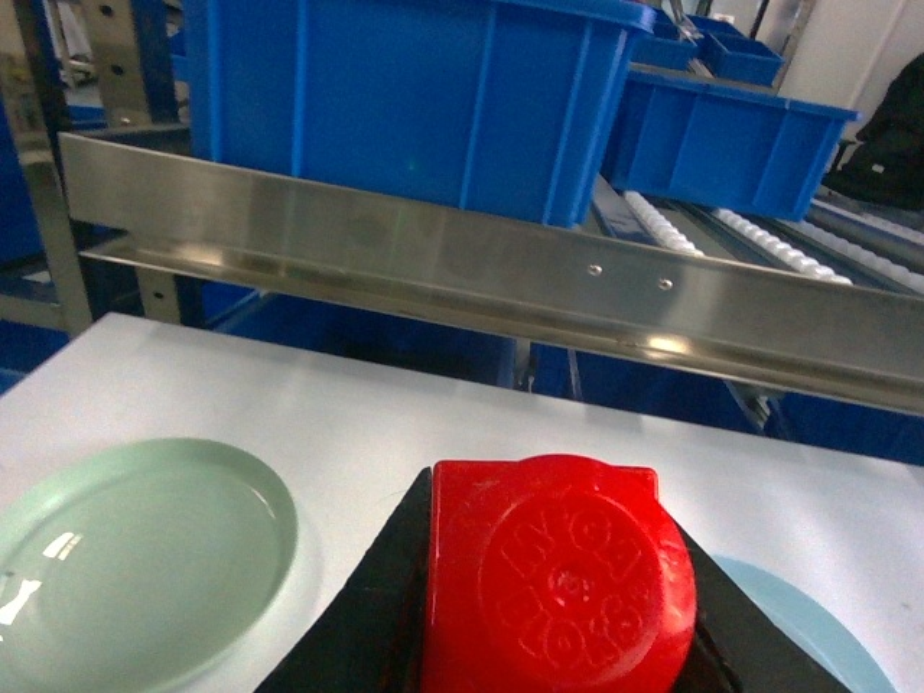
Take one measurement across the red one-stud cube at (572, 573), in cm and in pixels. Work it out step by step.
Real span ≈ 3.1 cm
Opposite edges: (429, 573), (693, 573)
Apparent span = 693 - 429 = 264 px
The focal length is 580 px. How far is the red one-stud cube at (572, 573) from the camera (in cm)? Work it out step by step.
Distance from the camera = focal length * real span / apparent span = 580 * 3.1 / 264 = 6.8 cm
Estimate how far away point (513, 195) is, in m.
0.443
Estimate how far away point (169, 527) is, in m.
0.378
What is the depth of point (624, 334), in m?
0.489
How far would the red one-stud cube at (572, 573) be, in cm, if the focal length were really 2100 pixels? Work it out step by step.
Distance from the camera = focal length * real span / apparent span = 2100 * 3.1 / 264 = 24.7 cm
